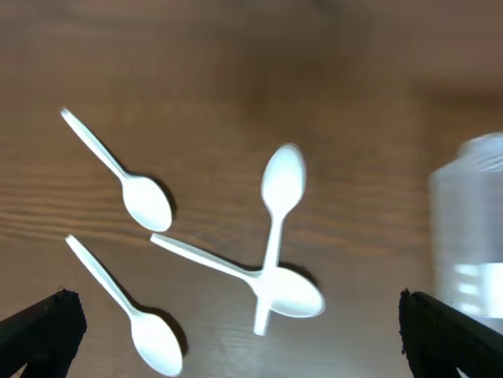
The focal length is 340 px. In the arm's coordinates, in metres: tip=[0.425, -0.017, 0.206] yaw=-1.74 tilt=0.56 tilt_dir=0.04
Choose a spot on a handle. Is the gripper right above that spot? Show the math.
Handle: pixel (91, 264)
Where the gripper would land: (265, 249)
Gap right in the picture ≈ -0.170 m
Gap up in the picture ≈ -0.019 m
Picture right, in the arm's axes = (cos(yaw), sin(yaw)) = (cos(-1.74), sin(-1.74)) = (-0.168, -0.986)
Picture up, in the arm's axes = (-sin(yaw), cos(yaw)) = (0.986, -0.168)
Move = gap right * picture right + gap up * picture up = -0.170 * (-0.168, -0.986) + (-0.019) * (0.986, -0.168) = (0.010, 0.171) m
New position = tip + move = (0.425, -0.017) + (0.010, 0.171) = (0.435, 0.154) m
Distance to move = sqrt(0.010^2 + 0.171^2) = 0.171 m
Lined up (within 0.02 m)? 0.171 >= 0.02, so no
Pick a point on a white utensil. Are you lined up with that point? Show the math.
White utensil: pixel (154, 339)
Where the gripper would land: (265, 249)
Gap right in the picture ≈ -0.100 m
Gap up in the picture ≈ -0.083 m
Picture right, in the arm's axes = (cos(yaw), sin(yaw)) = (cos(-1.74), sin(-1.74)) = (-0.168, -0.986)
Picture up, in the arm's axes = (-sin(yaw), cos(yaw)) = (0.986, -0.168)
Move = gap right * picture right + gap up * picture up = -0.100 * (-0.168, -0.986) + (-0.083) * (0.986, -0.168) = (-0.065, 0.113) m
New position = tip + move = (0.425, -0.017) + (-0.065, 0.113) = (0.360, 0.096) m
Distance to move = sqrt((-0.065)^2 + 0.113^2) = 0.130 m
Lined up (within 0.02 m)? 0.130 >= 0.02, so no
